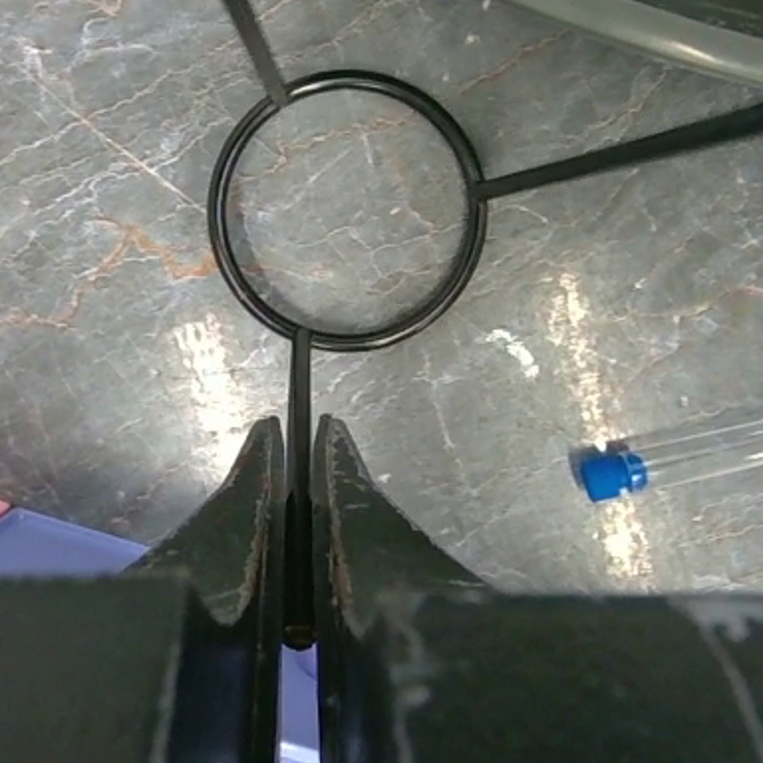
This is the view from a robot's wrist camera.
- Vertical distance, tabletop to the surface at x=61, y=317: 0.0 inches.
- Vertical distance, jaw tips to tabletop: 3.7 inches.
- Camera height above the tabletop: 9.4 inches.
